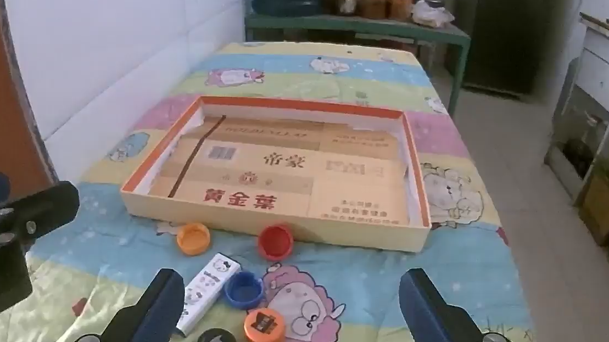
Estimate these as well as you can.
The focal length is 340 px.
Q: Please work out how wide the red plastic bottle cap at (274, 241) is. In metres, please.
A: 0.030 metres.
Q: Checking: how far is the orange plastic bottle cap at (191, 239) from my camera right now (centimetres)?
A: 30.0 centimetres.
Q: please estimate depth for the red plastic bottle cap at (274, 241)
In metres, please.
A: 0.292 metres.
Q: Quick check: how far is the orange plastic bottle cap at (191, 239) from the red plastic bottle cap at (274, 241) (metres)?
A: 0.077 metres.
